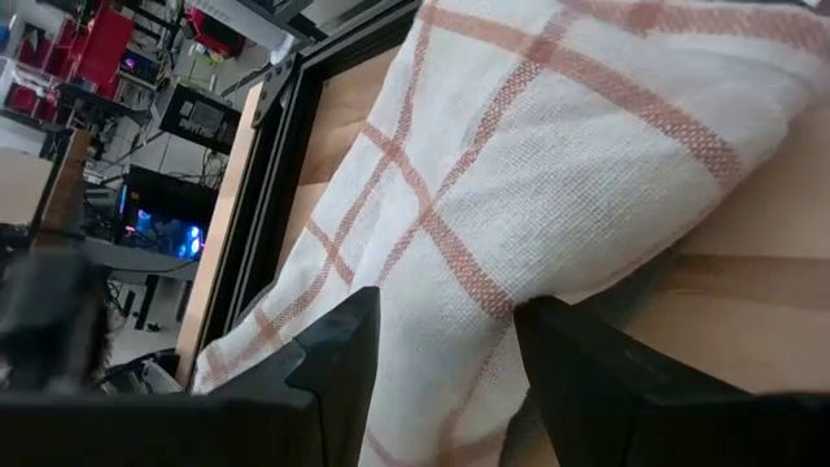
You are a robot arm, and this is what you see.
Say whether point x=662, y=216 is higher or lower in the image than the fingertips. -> In the image, point x=662, y=216 appears higher than the fingertips.
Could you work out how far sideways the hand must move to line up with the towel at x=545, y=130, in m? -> For the towel at x=545, y=130: 0.025 m to the right.
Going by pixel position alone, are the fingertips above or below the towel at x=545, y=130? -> In the camera image, the fingertips are below the towel at x=545, y=130.
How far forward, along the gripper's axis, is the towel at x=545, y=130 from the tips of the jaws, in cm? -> Approx. 2.0 cm.
